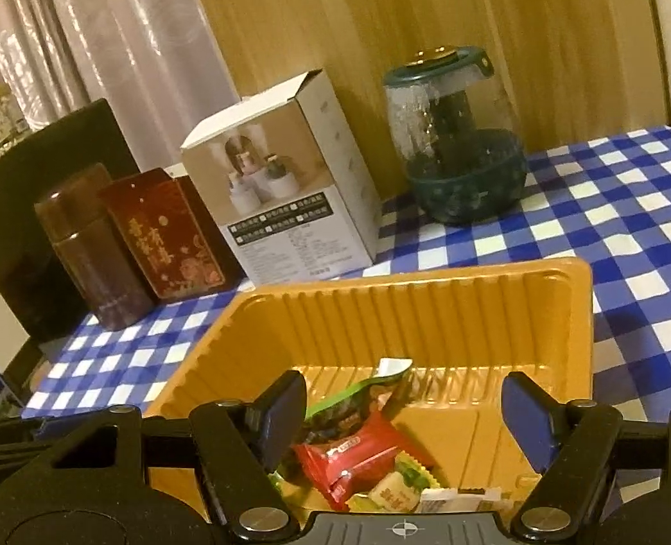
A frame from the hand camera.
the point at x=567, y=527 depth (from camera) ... 50 millimeters
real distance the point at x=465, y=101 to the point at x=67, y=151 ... 740 millimeters
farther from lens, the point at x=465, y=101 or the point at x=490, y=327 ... The point at x=465, y=101
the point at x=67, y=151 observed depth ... 788 millimeters
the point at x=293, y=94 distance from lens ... 400 millimeters
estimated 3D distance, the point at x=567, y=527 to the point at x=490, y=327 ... 254 millimeters
